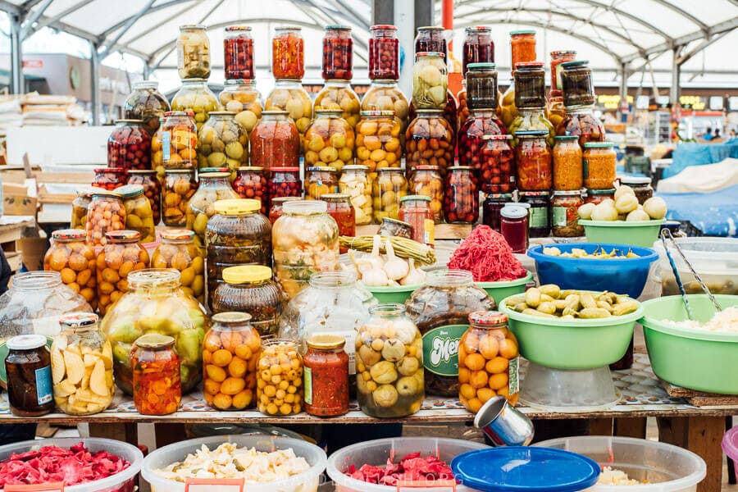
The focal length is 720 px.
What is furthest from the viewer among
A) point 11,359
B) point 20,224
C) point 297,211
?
point 20,224

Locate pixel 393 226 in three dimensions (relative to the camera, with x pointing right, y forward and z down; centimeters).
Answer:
(8, 231, -6)

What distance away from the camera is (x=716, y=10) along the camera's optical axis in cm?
1493

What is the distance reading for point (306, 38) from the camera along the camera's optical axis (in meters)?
18.3

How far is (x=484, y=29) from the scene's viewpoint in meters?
2.90

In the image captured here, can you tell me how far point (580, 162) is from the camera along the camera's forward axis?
8.99ft

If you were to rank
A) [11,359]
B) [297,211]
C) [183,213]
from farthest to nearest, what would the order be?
[183,213] → [297,211] → [11,359]

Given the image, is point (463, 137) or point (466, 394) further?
point (463, 137)

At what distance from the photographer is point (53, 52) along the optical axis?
13.4m

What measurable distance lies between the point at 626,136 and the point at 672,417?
541 inches

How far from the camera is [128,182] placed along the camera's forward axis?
2.56 m

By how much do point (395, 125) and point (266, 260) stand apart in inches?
33.1

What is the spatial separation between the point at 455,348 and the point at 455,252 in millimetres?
371

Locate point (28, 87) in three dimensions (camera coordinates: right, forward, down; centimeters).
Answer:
(-604, 1284, -281)

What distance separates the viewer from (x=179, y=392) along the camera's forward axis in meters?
1.73

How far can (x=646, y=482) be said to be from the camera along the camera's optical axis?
1.83 m

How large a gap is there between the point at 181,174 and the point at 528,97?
4.33ft

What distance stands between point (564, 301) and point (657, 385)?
16.4 inches

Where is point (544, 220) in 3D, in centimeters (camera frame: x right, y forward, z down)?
(66, 274, -9)

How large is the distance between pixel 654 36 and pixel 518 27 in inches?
140

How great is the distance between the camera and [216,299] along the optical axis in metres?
1.88

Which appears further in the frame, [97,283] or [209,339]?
[97,283]

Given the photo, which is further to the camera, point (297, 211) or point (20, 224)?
point (20, 224)
